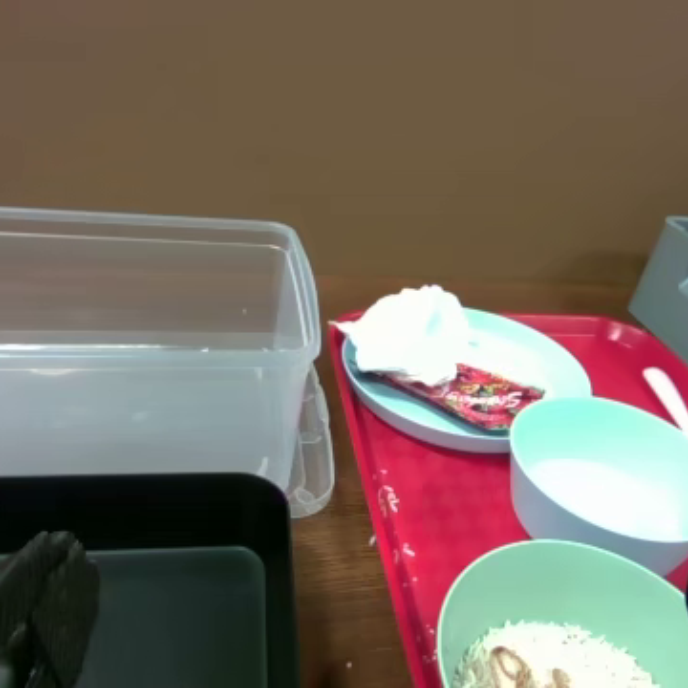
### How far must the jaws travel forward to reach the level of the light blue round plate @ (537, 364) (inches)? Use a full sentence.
Depth-wise, along the approach, the light blue round plate @ (537, 364) lies in front of the fingers by 14.7 inches.

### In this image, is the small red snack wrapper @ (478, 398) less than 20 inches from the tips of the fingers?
Yes.

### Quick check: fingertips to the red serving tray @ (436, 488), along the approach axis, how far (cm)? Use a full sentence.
Along the tool axis, the red serving tray @ (436, 488) sits beyond the tool tip by 22.5 centimeters.

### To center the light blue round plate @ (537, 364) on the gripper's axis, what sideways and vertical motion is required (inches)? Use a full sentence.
In the tool frame, pointing the fingers straight at the light blue round plate @ (537, 364) calls for a shift of 4.6 inches right and 6.4 inches down.

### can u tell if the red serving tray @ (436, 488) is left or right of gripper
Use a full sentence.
Measured against the claw, the red serving tray @ (436, 488) lies right.

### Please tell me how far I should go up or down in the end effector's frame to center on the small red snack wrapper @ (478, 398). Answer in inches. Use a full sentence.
For the arm to point straight at the small red snack wrapper @ (478, 398), its up/down shift in the end effector's frame is 5.8 inches down.

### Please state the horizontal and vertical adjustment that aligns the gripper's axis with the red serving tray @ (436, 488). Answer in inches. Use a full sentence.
The alignment correction needed for the red serving tray @ (436, 488) in the end effector's frame is 1.0 inches right and 6.6 inches down.

